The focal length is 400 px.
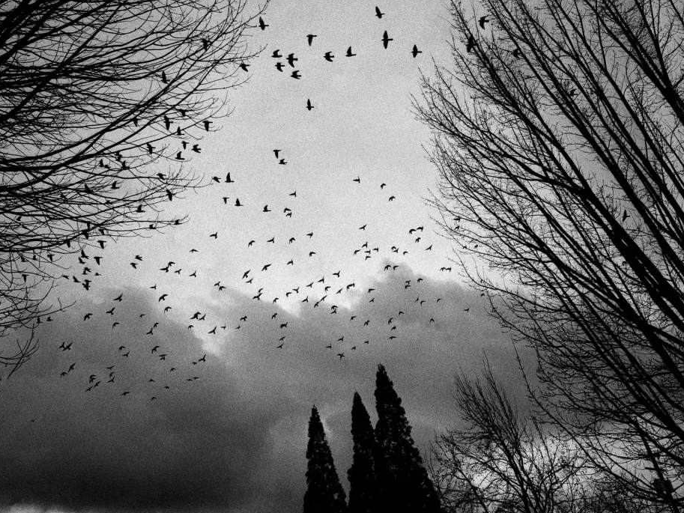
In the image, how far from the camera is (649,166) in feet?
9.35

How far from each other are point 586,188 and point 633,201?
1.07ft

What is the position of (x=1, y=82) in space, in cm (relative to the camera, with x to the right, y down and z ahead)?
(-241, -123, 278)

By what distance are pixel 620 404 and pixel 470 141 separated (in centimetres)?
259

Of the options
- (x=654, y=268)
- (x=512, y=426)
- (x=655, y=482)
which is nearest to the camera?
(x=654, y=268)

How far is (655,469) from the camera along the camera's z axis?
383cm

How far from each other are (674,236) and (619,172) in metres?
0.71

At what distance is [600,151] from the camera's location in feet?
9.41

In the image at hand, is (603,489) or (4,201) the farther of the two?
(603,489)

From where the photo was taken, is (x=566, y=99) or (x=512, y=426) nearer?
(x=566, y=99)

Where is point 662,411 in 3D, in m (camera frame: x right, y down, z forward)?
(2.28, 1.11, 2.90)

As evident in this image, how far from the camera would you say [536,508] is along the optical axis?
10.1 metres

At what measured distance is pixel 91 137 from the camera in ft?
8.62

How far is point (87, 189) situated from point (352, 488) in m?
32.3

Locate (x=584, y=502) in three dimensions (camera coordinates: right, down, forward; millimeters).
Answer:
(5847, 5936, 9722)

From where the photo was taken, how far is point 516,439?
35.8 ft

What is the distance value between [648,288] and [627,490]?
213 cm

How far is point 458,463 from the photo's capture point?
36.1 feet

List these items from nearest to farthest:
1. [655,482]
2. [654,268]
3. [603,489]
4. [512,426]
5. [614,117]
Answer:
[654,268] → [614,117] → [655,482] → [603,489] → [512,426]

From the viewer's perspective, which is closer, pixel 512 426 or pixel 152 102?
pixel 152 102

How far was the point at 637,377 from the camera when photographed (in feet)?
11.1

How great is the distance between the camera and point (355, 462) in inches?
1172

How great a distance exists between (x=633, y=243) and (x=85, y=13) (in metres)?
4.17
